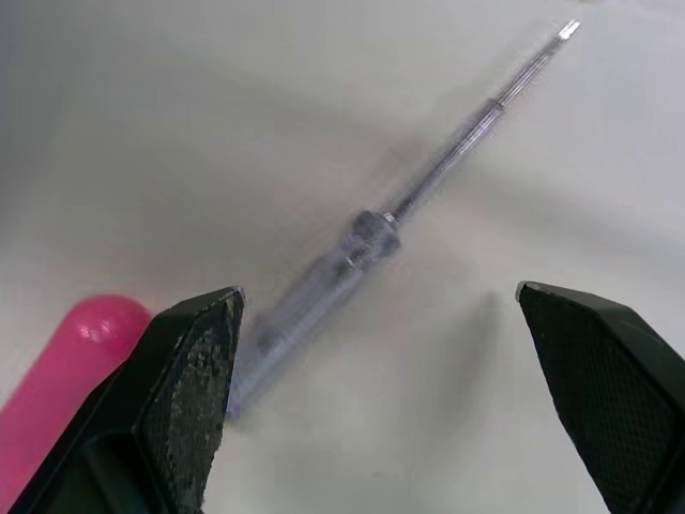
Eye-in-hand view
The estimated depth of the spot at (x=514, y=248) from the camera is 4 inches.
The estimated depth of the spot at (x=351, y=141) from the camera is 4 inches.
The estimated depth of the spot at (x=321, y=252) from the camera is 4 inches.
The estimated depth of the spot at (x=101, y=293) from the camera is 4 inches.
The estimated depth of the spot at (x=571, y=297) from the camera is 3 inches.
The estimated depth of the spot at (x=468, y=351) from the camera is 4 inches.
